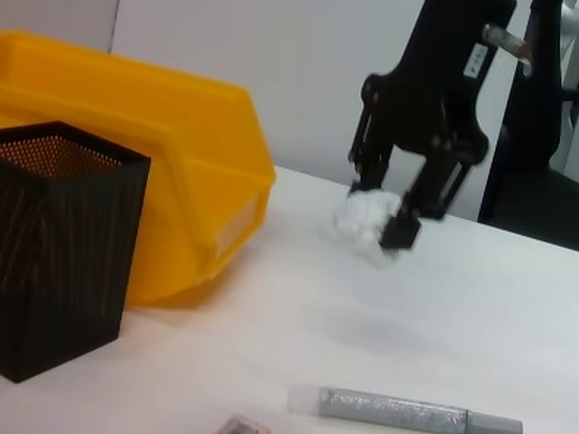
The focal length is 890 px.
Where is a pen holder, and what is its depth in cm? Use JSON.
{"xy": [49, 194], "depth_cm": 43.2}
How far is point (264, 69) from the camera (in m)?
0.91
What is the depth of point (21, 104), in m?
0.53
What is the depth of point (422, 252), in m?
0.74
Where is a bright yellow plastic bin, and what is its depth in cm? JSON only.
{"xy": [195, 123], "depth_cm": 65.3}
